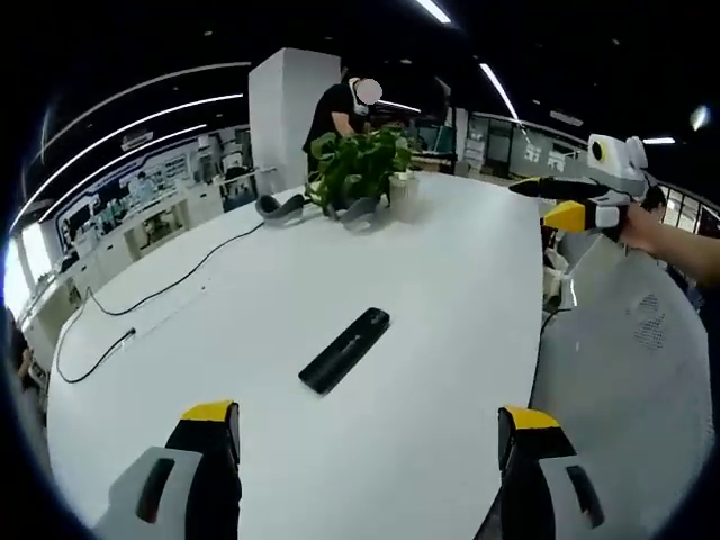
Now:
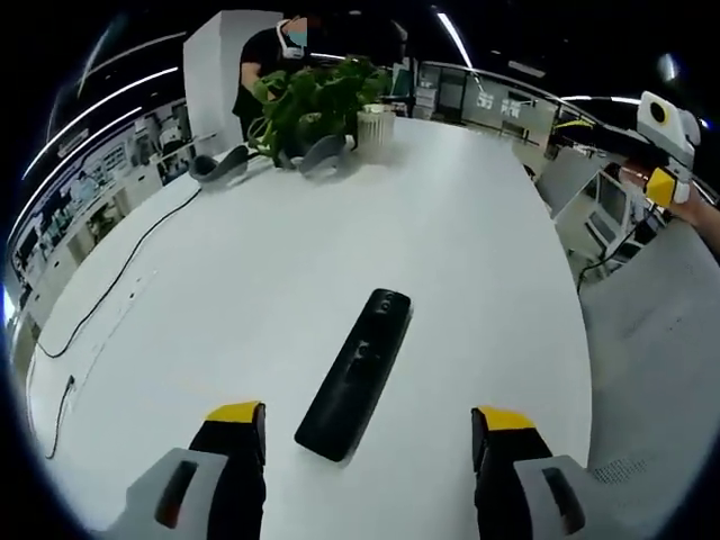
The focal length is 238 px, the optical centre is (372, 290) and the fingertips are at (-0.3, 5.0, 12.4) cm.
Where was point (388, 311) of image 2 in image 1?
[375, 321]
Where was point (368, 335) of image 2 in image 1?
[361, 332]
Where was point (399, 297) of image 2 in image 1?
[383, 314]
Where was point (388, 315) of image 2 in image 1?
[373, 324]
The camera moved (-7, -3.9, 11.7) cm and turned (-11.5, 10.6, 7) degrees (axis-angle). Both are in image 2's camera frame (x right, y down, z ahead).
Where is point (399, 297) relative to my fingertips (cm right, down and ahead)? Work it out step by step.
Same point in image 1: (383, 314)
Lens distortion: small
Corrected for the turn = (383, 314) rotated by (11.5, -10.6, -7) degrees = (339, 267)
Parallax in x = 339 - 399 = -60 px
Pixels from centre = 339 - 372 = -33 px
Depth = (focal length × move right - pixels from centre × move ahead) / parallax = (238 × (-7) - (-33) × 11.7) / (-60) = (-1666 - (-386.1)) / (-60) = -1279.9 / (-60) = 21.3 cm
Right of the camera = (x - centre x) × depth / focal length = (399 - 372) × 21.3 / 238 = 2.4 cm
Down from the camera = (y - centre y) × depth / focal length = (297 - 290) × 21.3 / 238 = 0.6 cm
From the fingertips = (right, down, depth) - fingertips = (2.4, 0.6, 21.3) - (-0.3, 5.0, 12.4) = (2.7, -4.4, 8.9) cm
If I closed now, would that point be between the fingertips? no
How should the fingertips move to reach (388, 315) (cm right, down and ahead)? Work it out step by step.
Same point in image 1: (373, 324)
Lens distortion: small
Corrected for the turn = (373, 324) rotated by (11.5, -10.6, -7) degrees = (330, 278)
Parallax in x = 330 - 388 = -58 px
Pixels from centre = 330 - 372 = -42 px
Depth = (focal length × move right - pixels from centre × move ahead) / parallax = (238 × (-7) - (-42) × 11.7) / (-58) = (-1666 - (-491.4)) / (-58) = -1174.6 / (-58) = 20.3 cm
Right of the camera = (x - centre x) × depth / focal length = (388 - 372) × 20.3 / 238 = 1.4 cm
Down from the camera = (y - centre y) × depth / focal length = (315 - 290) × 20.3 / 238 = 2.1 cm
From the fingertips = (right, down, depth) - fingertips = (1.4, 2.1, 20.3) - (-0.3, 5.0, 12.4) = (1.7, -2.9, 7.9) cm
If I closed now, would that point be between the fingertips? no
